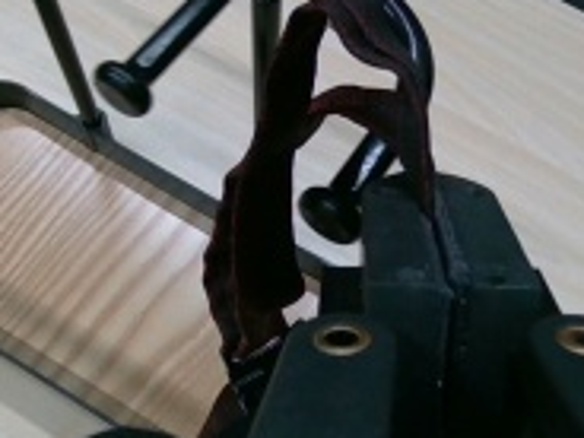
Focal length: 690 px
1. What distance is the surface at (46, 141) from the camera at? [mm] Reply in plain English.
Along the camera's viewing axis, the surface at (46, 141) is 338 millimetres out.
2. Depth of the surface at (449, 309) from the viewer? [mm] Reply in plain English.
The distance between the lens and the surface at (449, 309) is 80 millimetres.
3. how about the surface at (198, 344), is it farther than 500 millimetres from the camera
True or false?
False.
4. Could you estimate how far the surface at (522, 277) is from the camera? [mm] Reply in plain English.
The camera is separated from the surface at (522, 277) by 80 millimetres.
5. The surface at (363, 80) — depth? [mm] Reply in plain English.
The range from the camera to the surface at (363, 80) is 382 millimetres.
